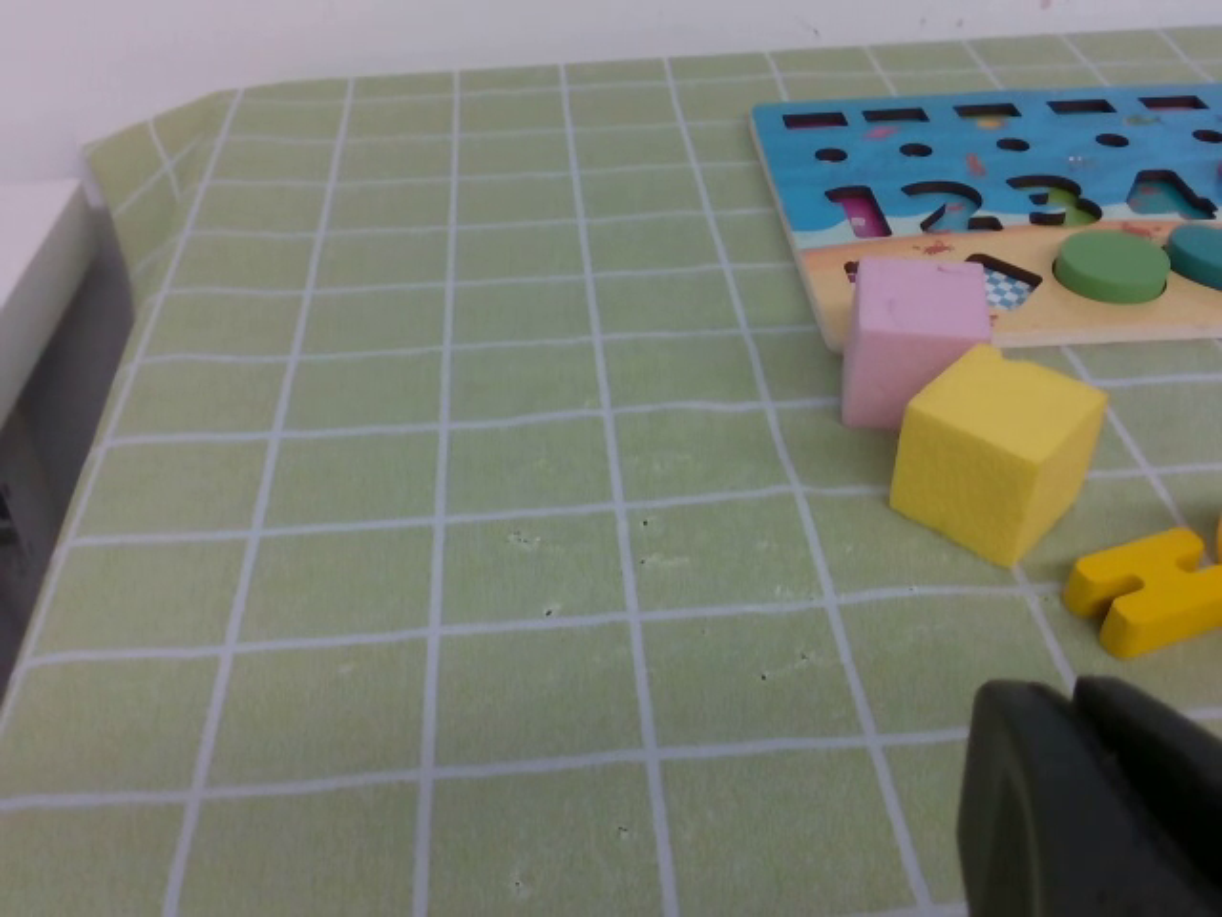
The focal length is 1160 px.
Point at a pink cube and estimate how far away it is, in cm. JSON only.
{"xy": [919, 310], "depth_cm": 32.4}
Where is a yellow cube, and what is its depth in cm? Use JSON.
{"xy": [999, 434], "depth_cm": 28.4}
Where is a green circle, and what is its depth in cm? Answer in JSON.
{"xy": [1110, 266], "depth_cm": 39.2}
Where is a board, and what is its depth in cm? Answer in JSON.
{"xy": [982, 176], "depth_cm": 45.5}
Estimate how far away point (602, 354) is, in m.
0.377
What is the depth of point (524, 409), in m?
0.354
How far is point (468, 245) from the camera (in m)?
0.435
